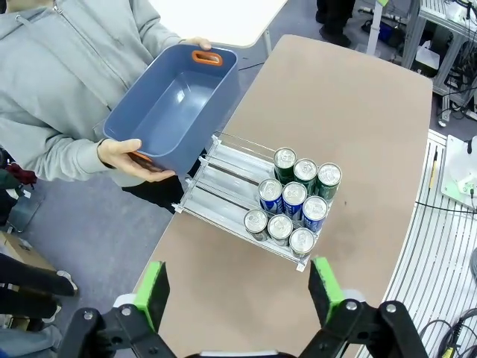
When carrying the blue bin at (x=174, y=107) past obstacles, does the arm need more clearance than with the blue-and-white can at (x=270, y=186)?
Yes.
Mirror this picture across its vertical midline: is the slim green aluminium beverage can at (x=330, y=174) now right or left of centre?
Left.
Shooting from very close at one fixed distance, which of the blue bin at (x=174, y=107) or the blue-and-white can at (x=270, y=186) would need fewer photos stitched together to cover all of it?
The blue-and-white can.
